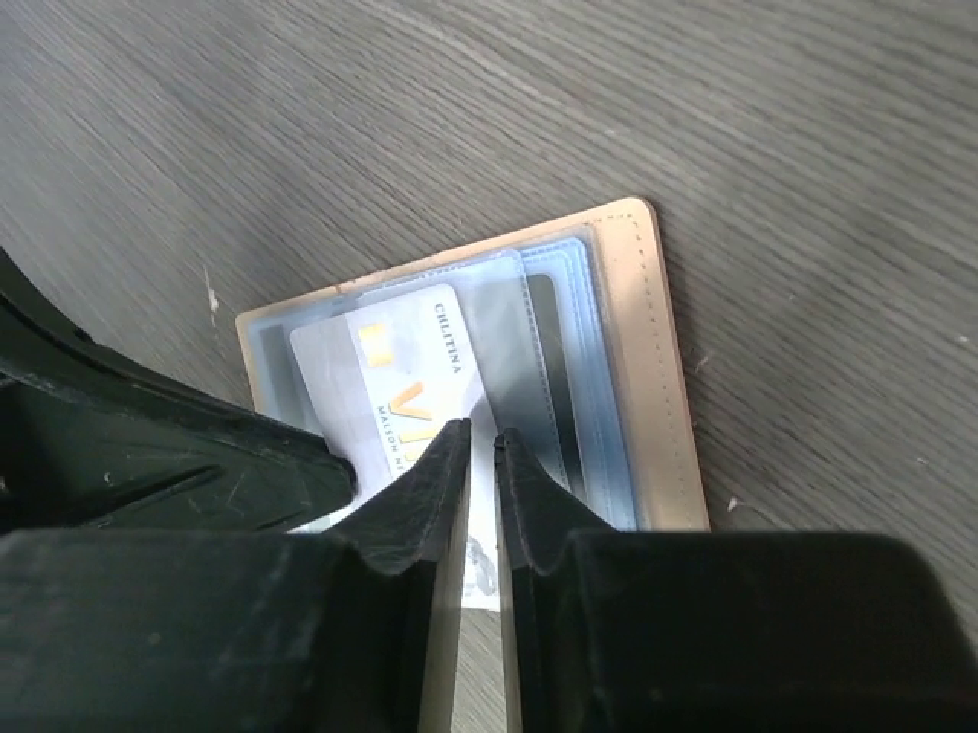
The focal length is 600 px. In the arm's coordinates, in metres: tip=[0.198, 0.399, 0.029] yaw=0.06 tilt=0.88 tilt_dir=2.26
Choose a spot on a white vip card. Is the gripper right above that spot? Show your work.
White vip card: at (388, 367)
Going straight down, the gripper lands at: (487, 434)
Gap right in the image ≈ -0.030 m
Gap up in the image ≈ 0.014 m
Image right, in the arm's axes = (cos(yaw), sin(yaw)) = (cos(0.06), sin(0.06)) = (0.998, 0.060)
Image up, in the arm's axes = (-sin(yaw), cos(yaw)) = (-0.060, 0.998)
Move = gap right × image right + gap up × image up = -0.030 × (0.998, 0.060) + 0.014 × (-0.060, 0.998) = (-0.031, 0.012) m
New position = tip + move = (0.198, 0.399) + (-0.031, 0.012) = (0.167, 0.411) m
Length of the move = √((-0.031)² + 0.012²) = 0.033 m
Lined up (within 0.02 m)? 0.033 ≥ 0.02, so no
